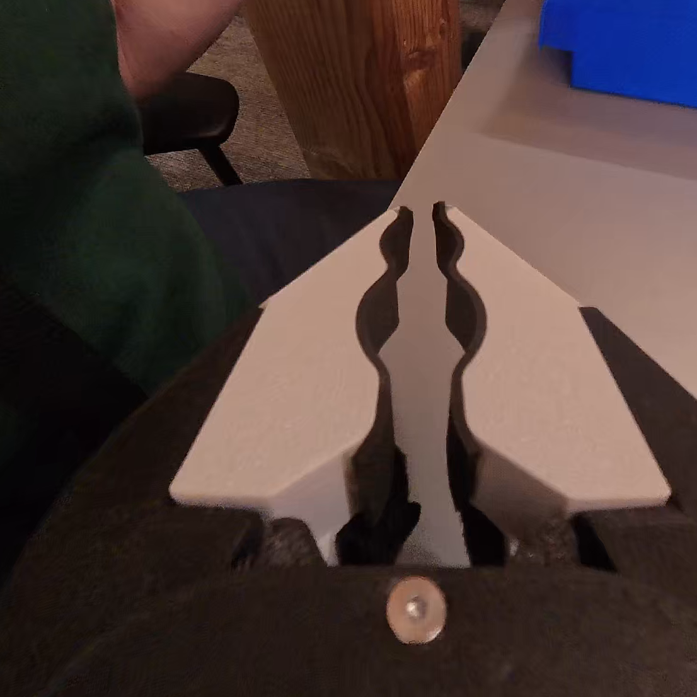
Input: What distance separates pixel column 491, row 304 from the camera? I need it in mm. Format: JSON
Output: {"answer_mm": 92}
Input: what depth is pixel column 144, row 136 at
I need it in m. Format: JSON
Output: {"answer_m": 0.396}
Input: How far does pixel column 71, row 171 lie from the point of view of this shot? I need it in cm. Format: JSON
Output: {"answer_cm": 20.4}
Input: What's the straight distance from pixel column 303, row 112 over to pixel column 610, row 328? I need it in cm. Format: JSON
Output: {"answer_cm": 57.5}
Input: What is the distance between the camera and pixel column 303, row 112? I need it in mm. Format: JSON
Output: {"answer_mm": 577}
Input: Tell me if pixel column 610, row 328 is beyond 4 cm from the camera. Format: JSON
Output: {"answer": true}
